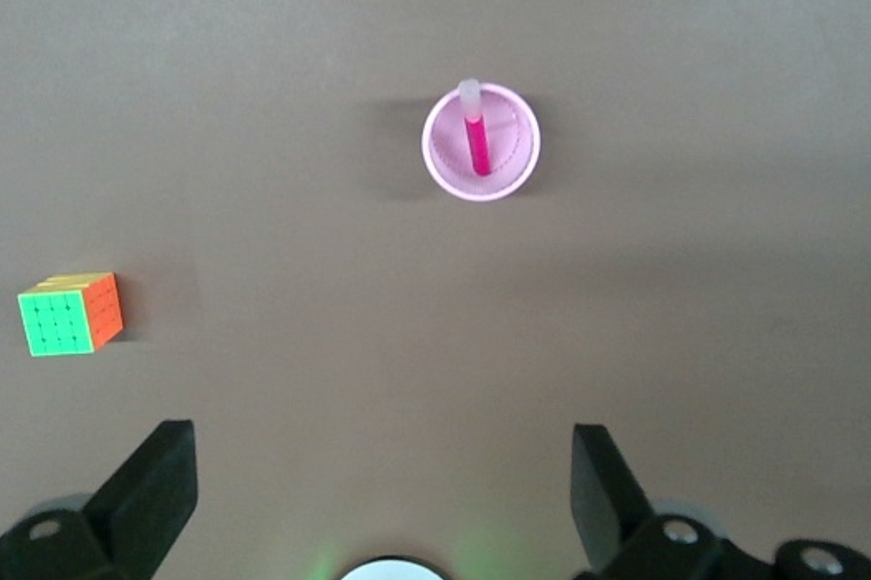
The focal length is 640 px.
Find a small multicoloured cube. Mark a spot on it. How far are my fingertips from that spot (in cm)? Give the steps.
Where the fingertips would meet: at (384, 463), depth ≈ 16.4 cm
Small multicoloured cube: at (73, 314), depth ≈ 57.3 cm
Forward = object depth - fingertip depth = 57.3 - 16.4 = 40.9 cm
Right of the fingertips ≈ -30.5 cm
Down from the fingertips ≈ 2.2 cm
Straight-line distance = √(forward² + right² + down²) = √(40.9² + (-30.5)² + 2.2²) = 51.1 cm
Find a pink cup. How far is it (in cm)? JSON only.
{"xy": [503, 128], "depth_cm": 57.9}
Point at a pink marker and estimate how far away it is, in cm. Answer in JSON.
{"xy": [470, 90], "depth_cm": 47.3}
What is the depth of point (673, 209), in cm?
60.0
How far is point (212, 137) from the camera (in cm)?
59.2
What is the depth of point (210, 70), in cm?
57.9
